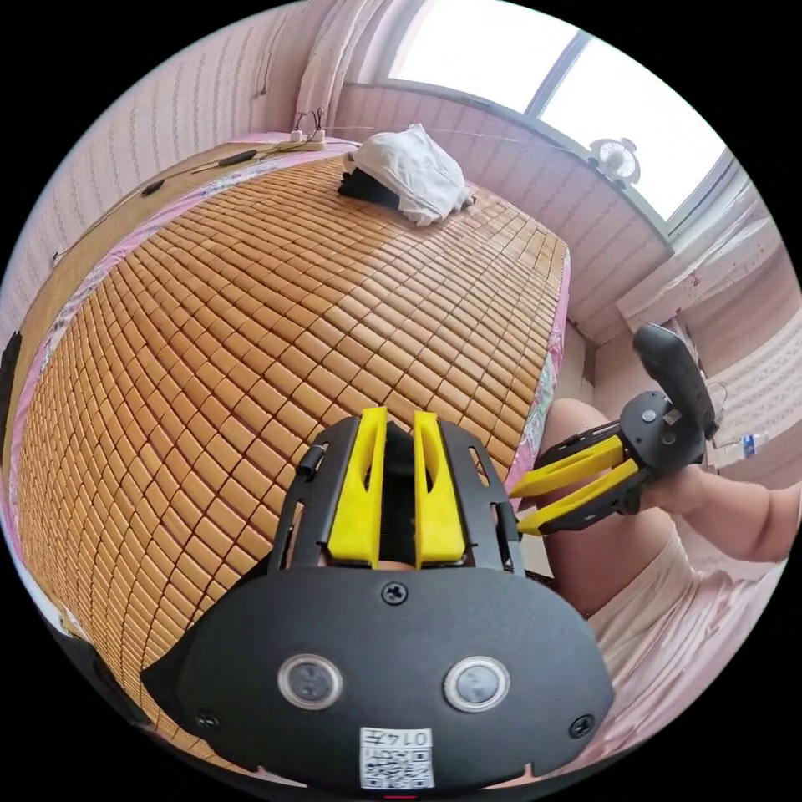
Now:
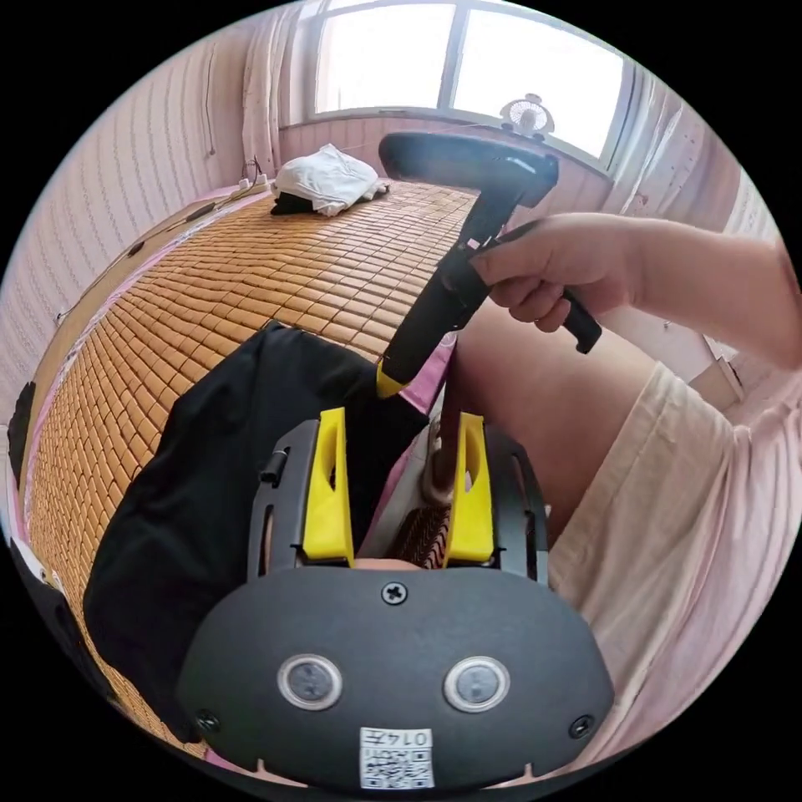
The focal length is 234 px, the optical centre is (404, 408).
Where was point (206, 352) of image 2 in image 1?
[288, 439]
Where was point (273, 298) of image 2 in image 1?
[377, 369]
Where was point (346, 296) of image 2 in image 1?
[467, 393]
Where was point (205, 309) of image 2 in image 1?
[266, 348]
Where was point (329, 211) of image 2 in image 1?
[420, 221]
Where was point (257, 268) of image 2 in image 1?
[339, 294]
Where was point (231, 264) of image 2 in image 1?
[294, 266]
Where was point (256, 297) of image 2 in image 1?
[351, 357]
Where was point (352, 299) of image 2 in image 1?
[473, 399]
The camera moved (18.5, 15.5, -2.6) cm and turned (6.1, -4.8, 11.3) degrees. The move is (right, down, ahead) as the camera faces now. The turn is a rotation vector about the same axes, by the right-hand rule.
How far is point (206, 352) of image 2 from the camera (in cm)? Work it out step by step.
In image 1: (288, 439)
Lens distortion: too large to triangulate
Depth by eye ≈ 25.2 cm
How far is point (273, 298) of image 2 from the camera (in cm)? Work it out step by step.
In image 1: (377, 369)
Lens distortion: too large to triangulate
Depth by eye ≈ 30.2 cm
